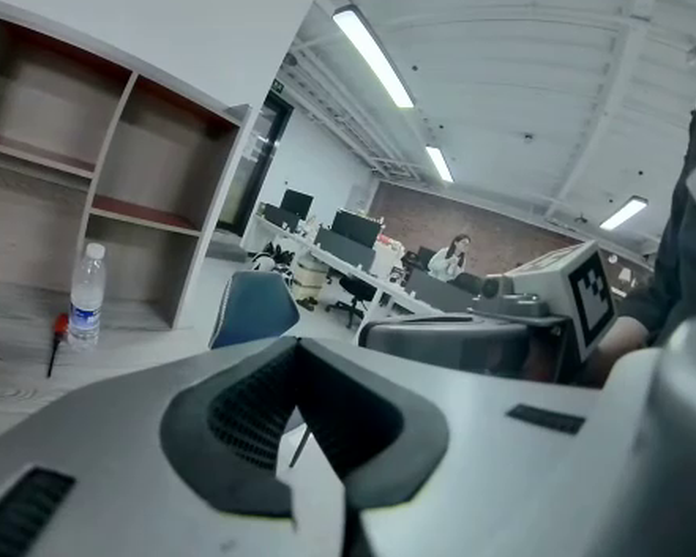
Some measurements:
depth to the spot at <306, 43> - 1.56m
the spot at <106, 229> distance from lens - 0.37m
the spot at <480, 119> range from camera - 2.27m
